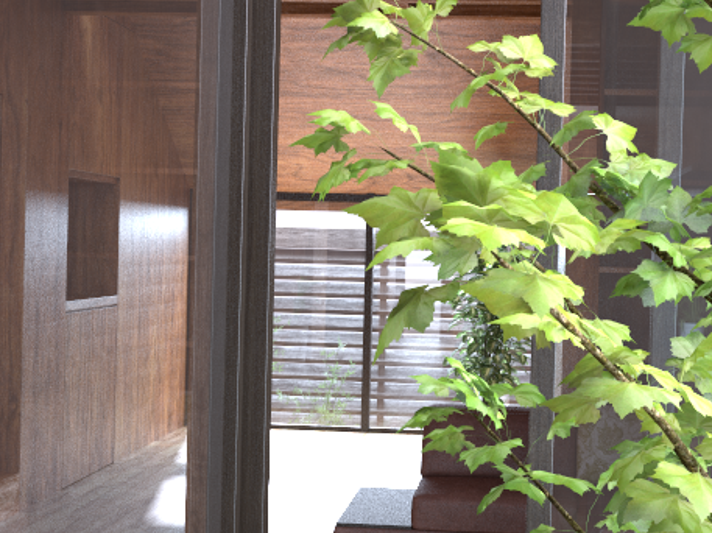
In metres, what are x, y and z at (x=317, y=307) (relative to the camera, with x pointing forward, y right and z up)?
(9.07, -0.25, -0.27)

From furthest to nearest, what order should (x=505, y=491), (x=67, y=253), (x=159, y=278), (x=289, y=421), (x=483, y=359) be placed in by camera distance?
(x=289, y=421) > (x=483, y=359) > (x=505, y=491) > (x=159, y=278) > (x=67, y=253)

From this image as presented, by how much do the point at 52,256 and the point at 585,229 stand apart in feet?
2.72

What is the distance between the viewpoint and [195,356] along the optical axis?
2.37 m

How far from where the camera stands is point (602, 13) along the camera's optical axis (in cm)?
258

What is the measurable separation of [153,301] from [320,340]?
275 inches

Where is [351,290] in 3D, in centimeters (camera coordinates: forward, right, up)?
(904, -3, -16)

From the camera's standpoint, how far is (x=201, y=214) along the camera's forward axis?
2390 millimetres

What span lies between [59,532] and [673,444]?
2.63ft

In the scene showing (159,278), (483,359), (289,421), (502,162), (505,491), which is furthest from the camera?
(289,421)

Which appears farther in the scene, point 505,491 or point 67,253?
point 505,491

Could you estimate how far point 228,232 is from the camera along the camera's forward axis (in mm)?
2601

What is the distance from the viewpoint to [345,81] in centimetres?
799

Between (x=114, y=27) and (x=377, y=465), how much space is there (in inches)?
237

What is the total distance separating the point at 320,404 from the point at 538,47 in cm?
718

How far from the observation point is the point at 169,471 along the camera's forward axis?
7.27 ft

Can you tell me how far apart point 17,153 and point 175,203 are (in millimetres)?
688

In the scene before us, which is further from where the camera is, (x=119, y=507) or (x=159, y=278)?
(x=159, y=278)

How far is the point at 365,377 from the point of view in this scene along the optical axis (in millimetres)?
9002

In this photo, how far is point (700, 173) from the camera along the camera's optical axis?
2565 mm

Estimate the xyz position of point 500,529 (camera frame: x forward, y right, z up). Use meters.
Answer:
(5.08, 0.54, -0.97)

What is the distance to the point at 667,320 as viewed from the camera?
2577 millimetres

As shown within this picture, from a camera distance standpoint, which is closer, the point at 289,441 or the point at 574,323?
the point at 574,323
